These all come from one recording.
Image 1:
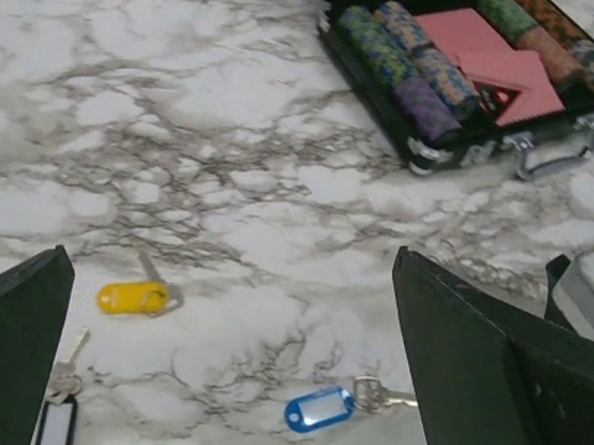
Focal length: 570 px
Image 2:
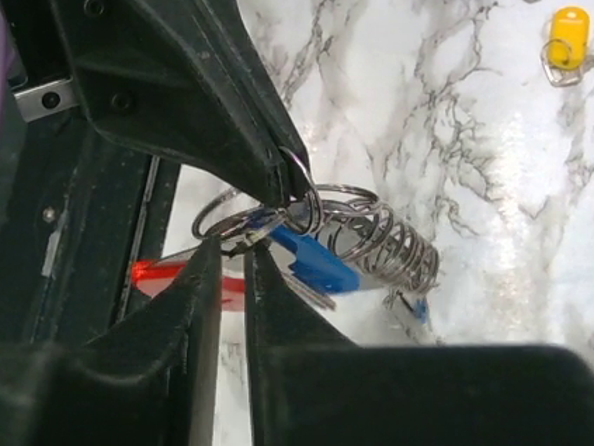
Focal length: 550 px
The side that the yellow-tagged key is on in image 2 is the right.
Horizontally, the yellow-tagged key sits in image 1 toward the left.
